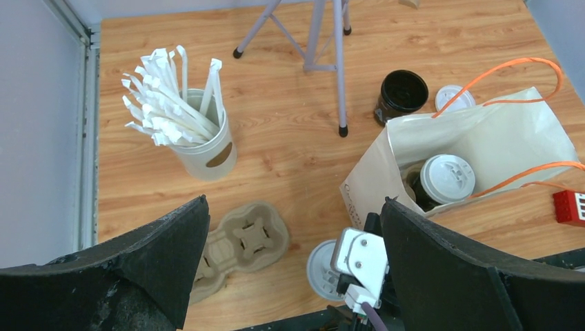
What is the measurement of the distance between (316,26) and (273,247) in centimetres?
40.2

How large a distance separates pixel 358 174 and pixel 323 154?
0.162 meters

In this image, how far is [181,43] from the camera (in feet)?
2.231

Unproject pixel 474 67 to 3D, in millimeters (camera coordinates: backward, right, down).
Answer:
(-728, 435, -248)

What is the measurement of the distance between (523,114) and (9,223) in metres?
0.738

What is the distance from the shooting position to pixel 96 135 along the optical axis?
604 mm

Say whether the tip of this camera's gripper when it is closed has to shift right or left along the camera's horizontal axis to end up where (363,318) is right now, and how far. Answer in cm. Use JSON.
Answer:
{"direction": "right", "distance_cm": 6.5}

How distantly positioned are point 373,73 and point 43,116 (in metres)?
0.672

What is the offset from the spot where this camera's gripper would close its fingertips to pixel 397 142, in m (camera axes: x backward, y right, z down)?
(-0.277, 0.144, -0.055)

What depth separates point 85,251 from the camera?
0.080 meters

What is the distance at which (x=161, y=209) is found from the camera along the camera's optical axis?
552mm

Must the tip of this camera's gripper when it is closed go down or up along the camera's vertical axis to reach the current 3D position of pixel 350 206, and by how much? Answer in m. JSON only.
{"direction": "down", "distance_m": 0.053}

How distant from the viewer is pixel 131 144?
1.935ft

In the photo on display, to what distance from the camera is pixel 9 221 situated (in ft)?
1.422

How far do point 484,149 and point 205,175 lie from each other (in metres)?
0.474

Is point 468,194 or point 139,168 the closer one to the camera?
point 468,194

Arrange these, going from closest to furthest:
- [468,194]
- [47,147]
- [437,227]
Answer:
[437,227]
[468,194]
[47,147]

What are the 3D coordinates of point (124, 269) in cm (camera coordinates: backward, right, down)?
(-7.5, -4.4, 2.6)

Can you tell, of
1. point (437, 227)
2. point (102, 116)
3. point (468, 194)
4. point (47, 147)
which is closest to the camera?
point (437, 227)

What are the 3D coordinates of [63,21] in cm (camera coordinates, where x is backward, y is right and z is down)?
(-64.0, -50.9, -32.0)

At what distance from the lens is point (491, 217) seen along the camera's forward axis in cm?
59.9

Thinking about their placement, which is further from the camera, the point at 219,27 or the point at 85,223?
the point at 219,27

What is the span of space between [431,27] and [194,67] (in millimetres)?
599

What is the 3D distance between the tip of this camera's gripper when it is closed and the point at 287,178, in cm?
44.4

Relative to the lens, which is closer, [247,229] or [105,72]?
[247,229]

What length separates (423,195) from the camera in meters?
0.516

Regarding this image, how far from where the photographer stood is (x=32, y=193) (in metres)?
0.483
